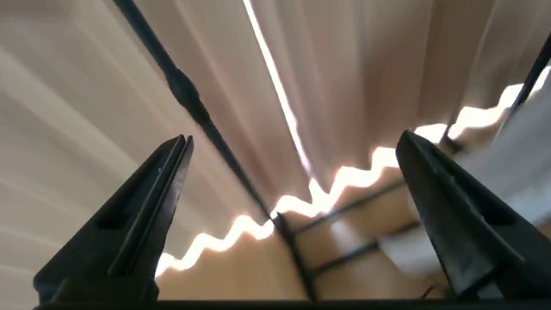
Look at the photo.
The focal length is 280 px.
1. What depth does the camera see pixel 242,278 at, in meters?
1.120 m
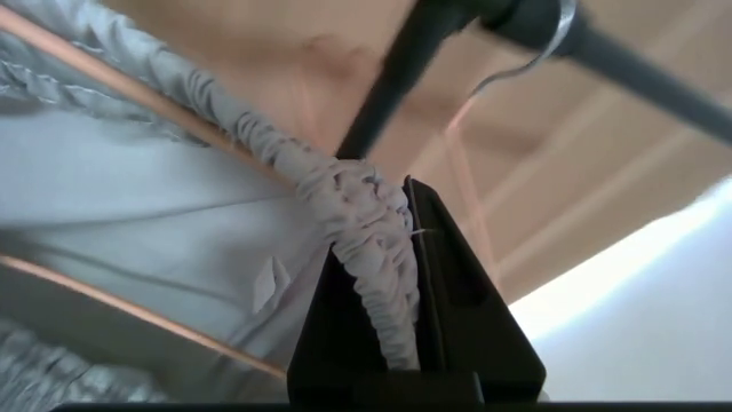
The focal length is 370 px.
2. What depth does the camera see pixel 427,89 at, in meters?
0.535 m
